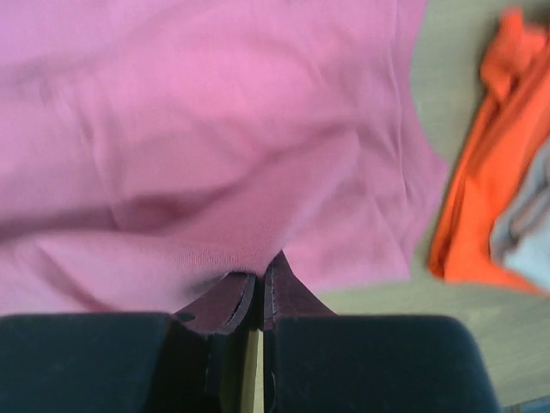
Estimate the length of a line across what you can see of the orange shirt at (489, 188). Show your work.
Physical size ≈ 17.0 cm
Opposite edges: (484, 282), (499, 29)
Size in pixels = √((499 - 484)² + (282 - 29)²) = 253 px
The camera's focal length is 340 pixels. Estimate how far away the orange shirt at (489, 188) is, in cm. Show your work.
Depth = focal length × physical size / size in pixels = 340 × 17.0 / 253 = 22.8 cm
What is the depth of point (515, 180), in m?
0.23
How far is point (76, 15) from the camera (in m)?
0.18
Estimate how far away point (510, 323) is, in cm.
30.0
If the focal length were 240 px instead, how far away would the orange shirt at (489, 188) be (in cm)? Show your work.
Depth = focal length × physical size / size in pixels = 240 × 17.0 / 253 = 16.1 cm
